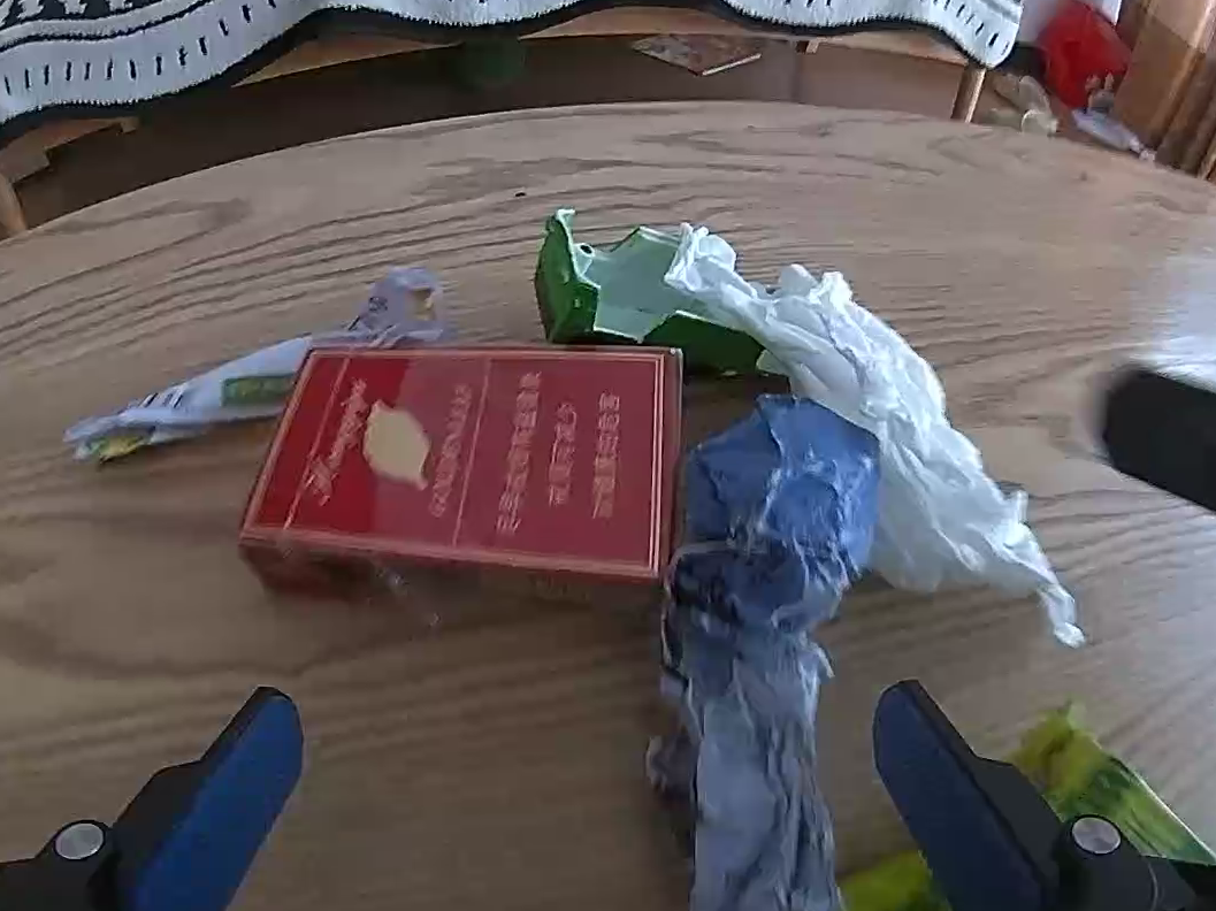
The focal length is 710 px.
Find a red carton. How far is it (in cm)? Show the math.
Position in the image: (517, 459)
Edges: (262, 468), (674, 468)
Size in the image = 674 − 262 = 412 px
Real size ≈ 8.4 cm
Distance from the camera = focal length × real size ÷ size in the image = 710 × 8.4 ÷ 412 = 14.5 cm
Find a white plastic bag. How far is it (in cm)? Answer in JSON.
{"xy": [951, 521], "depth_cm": 13.2}
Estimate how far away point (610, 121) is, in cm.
26.6
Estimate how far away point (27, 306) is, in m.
0.20
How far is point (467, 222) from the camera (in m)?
0.22
